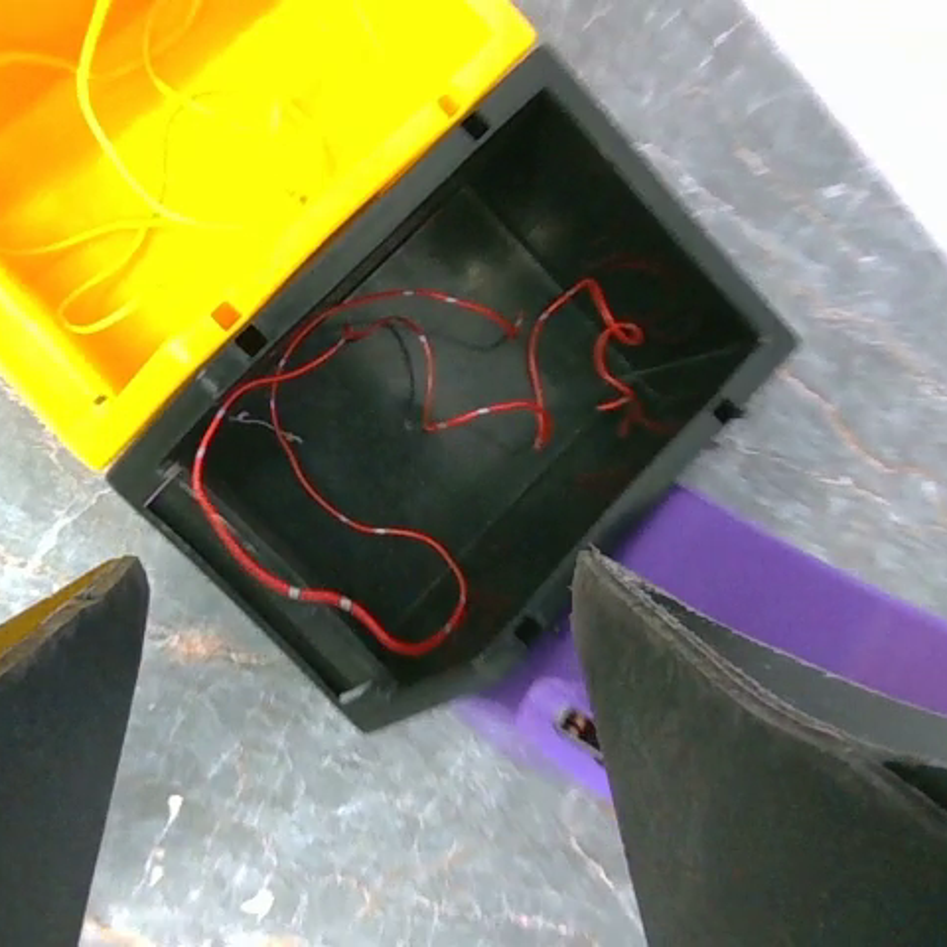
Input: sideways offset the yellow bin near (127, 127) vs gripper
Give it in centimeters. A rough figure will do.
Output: 8 centimeters left
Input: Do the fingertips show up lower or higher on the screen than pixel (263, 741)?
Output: higher
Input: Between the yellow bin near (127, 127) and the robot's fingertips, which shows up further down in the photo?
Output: the robot's fingertips
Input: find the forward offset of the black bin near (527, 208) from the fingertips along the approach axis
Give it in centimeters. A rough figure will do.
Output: approximately 18 centimeters
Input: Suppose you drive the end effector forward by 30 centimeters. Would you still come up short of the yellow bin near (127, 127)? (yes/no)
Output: no
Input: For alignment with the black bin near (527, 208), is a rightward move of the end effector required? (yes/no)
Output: yes
